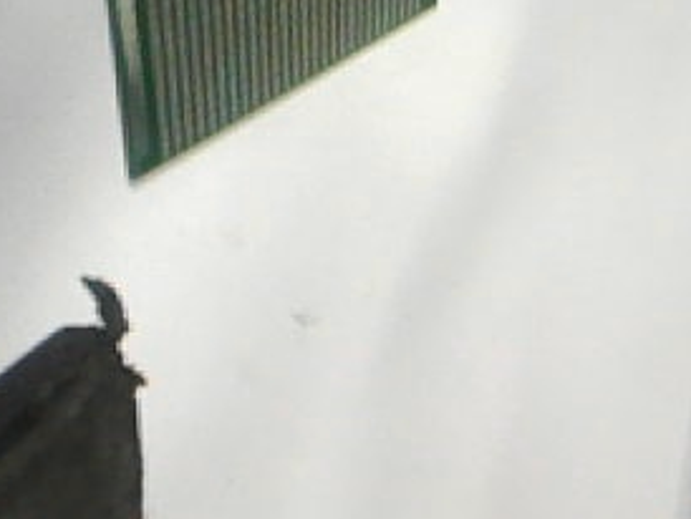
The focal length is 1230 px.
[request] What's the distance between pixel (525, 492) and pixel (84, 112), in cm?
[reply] 15.1 centimetres.
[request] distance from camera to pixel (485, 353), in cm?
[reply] 32.7 centimetres.
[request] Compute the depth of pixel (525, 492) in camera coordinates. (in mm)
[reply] 315 millimetres.
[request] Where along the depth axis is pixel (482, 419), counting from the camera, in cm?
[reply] 32.0 centimetres.
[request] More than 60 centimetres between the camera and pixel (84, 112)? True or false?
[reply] False.
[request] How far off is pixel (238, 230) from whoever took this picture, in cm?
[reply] 32.8 centimetres.
